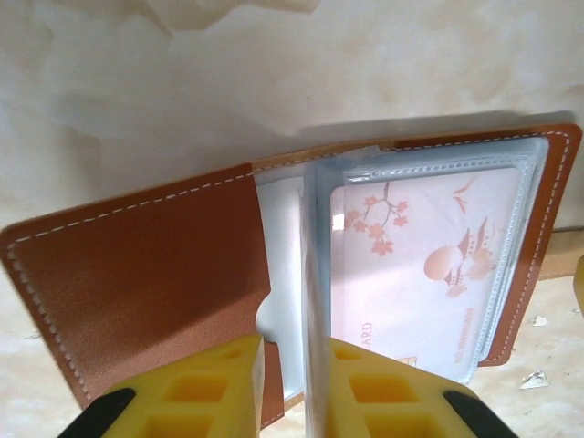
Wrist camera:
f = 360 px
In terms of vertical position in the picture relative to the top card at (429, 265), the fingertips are further down.
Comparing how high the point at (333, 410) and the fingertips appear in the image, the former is lower.
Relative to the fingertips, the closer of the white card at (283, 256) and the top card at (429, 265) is the white card.
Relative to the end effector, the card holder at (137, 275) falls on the left.
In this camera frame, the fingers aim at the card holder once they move up.
